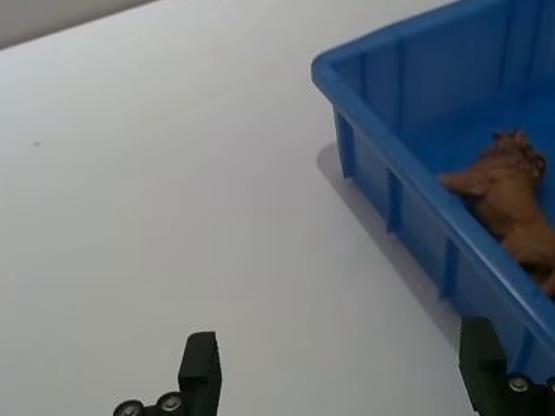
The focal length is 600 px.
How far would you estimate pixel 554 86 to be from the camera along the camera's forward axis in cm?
34.7

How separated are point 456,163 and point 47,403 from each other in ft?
0.735

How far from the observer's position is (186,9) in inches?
17.77

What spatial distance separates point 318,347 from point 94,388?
9.5cm

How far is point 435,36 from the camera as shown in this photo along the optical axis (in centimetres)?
29.3

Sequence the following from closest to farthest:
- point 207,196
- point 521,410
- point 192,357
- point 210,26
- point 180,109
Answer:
1. point 521,410
2. point 192,357
3. point 207,196
4. point 180,109
5. point 210,26

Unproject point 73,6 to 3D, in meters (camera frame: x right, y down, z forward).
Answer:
(-0.156, -0.153, 0.446)

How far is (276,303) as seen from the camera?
11.04 inches

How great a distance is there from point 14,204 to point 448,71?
24.7 cm

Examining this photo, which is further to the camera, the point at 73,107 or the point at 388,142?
the point at 73,107

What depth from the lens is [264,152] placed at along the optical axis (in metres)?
0.344

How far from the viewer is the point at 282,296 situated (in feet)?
0.928

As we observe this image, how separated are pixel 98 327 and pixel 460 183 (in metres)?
0.178

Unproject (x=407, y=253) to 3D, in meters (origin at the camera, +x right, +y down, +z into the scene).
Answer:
(0.064, 0.022, 0.291)

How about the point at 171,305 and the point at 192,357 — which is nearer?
the point at 192,357

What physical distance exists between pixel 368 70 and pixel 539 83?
0.127 m

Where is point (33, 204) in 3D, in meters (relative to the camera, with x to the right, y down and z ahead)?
(-0.132, -0.003, 0.331)

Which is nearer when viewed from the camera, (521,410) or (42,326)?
(521,410)

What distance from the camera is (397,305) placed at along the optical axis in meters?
0.276

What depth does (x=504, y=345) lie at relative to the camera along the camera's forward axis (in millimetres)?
232

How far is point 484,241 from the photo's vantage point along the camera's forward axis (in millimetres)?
210

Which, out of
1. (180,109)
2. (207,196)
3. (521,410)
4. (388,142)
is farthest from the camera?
(180,109)

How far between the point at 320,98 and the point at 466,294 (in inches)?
6.66
